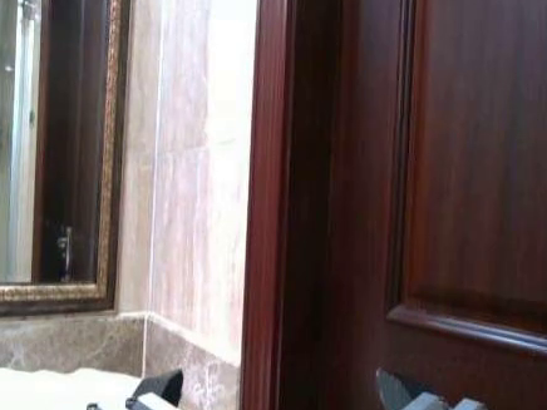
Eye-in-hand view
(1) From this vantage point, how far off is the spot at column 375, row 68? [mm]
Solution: Estimated at 647 mm.
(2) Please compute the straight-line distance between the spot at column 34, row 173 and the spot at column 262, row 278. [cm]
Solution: Somewhere around 148.3 cm.
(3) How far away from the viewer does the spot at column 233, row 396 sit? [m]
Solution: Estimated at 0.669 m.
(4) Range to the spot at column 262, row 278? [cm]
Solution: 63.5 cm from the camera.
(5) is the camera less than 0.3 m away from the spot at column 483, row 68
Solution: No
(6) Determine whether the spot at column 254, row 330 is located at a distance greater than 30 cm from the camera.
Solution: Yes
